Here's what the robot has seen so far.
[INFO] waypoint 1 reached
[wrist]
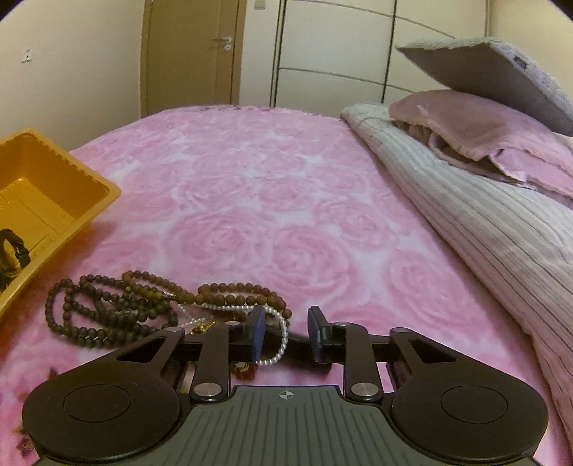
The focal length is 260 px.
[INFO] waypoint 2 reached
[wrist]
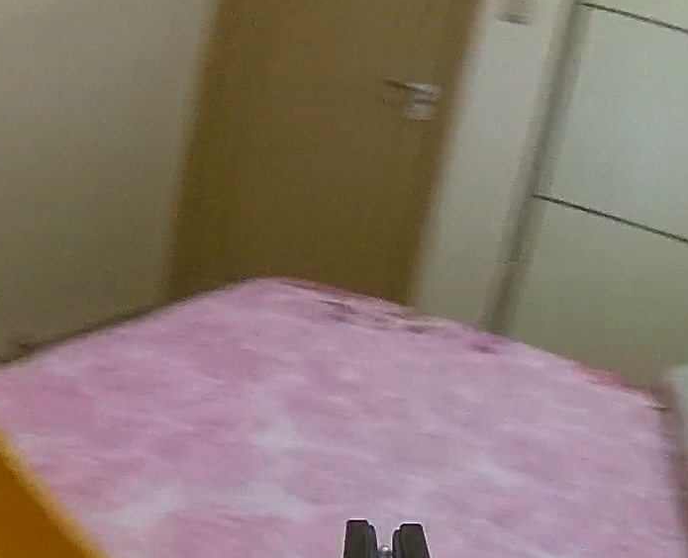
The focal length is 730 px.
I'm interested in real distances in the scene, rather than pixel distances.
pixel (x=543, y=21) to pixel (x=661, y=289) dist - 0.88 meters
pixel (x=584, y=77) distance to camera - 2.08 meters
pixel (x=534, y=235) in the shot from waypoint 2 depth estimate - 2.19 meters
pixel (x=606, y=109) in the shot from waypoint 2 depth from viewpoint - 2.07 meters
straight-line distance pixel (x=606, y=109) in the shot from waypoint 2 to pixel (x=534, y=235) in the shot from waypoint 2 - 0.45 meters
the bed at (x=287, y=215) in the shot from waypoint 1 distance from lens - 0.34 meters
